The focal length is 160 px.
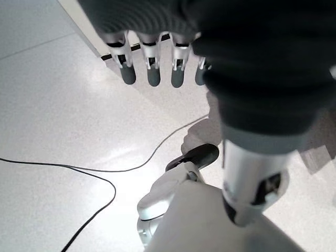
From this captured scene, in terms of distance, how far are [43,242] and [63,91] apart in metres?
0.561

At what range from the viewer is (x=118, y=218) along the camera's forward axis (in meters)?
0.549

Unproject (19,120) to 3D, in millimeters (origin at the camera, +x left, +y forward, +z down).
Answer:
(586, 651, -77)

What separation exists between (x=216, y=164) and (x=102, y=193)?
0.412 metres

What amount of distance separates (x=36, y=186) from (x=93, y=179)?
21.8 centimetres

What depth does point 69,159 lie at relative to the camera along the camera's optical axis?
60.5 cm

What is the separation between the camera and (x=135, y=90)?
2.048 ft

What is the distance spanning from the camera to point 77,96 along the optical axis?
644mm

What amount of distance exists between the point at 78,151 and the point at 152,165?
0.941 ft

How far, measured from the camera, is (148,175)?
1.871ft

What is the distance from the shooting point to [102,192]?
0.574 meters

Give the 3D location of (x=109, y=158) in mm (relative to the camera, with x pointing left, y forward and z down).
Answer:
(207, 592, 70)

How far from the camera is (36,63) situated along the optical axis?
685 millimetres

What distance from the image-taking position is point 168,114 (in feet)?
1.968

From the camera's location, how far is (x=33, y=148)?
625 millimetres

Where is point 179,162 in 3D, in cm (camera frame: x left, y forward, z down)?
(-4.5, 53.4, 7.7)

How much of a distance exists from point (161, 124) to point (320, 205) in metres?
0.562

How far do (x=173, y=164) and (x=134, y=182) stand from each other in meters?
0.156
